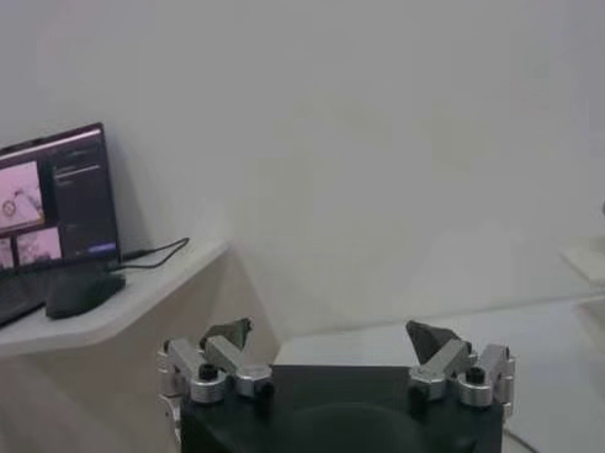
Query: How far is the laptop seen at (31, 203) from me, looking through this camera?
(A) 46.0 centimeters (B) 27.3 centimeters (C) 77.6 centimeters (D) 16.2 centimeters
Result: C
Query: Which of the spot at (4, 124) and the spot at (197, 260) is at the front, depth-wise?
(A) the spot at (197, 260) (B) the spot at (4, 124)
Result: A
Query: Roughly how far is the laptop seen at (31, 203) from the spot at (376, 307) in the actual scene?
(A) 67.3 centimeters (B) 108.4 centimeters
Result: A
